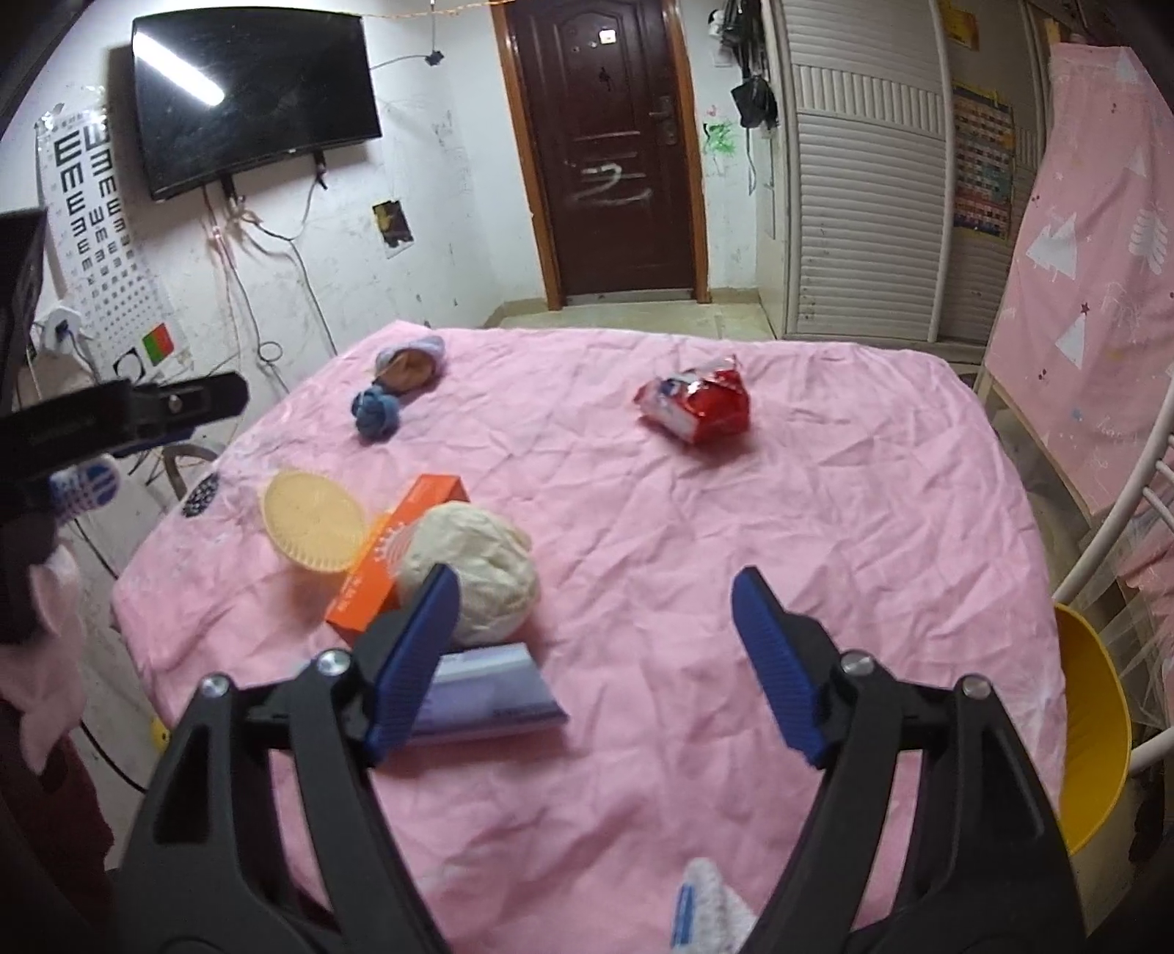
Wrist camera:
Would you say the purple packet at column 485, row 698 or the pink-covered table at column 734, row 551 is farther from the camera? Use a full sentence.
Seen from the camera, of the purple packet at column 485, row 698 and the pink-covered table at column 734, row 551 the further one is the pink-covered table.
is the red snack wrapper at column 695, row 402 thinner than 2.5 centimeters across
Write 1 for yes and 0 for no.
0
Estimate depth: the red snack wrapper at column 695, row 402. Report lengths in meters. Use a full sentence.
From the viewpoint of this photo, the red snack wrapper at column 695, row 402 is 0.223 meters away.
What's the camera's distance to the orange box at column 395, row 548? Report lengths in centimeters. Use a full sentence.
Seen from the camera, the orange box at column 395, row 548 lies at a depth of 17.2 centimeters.
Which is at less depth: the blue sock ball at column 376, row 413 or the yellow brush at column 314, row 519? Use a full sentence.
Of the blue sock ball at column 376, row 413 and the yellow brush at column 314, row 519, the lower depth value goes to the yellow brush.
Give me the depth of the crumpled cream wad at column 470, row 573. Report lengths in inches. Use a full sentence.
From the viewpoint of this photo, the crumpled cream wad at column 470, row 573 is 6.1 inches away.
